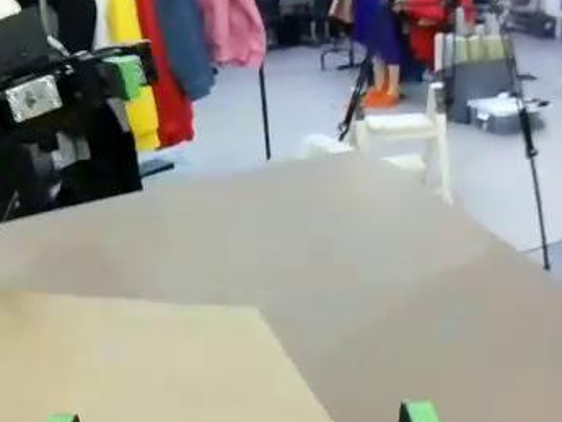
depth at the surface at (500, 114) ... 364.5 centimeters
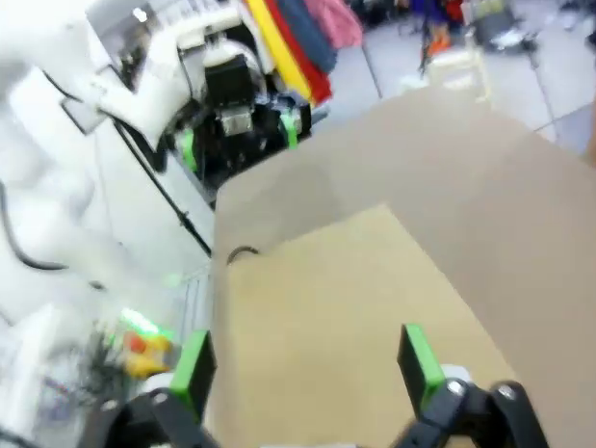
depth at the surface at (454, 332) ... 21.9 centimeters
